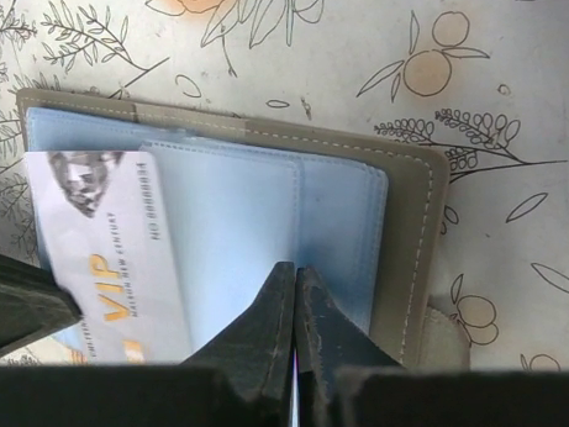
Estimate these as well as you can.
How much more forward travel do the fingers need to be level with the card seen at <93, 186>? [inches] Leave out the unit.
1.3
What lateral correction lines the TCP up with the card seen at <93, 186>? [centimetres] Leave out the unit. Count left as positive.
6.5
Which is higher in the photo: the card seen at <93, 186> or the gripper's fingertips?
the card seen at <93, 186>
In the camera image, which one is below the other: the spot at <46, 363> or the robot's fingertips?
the spot at <46, 363>
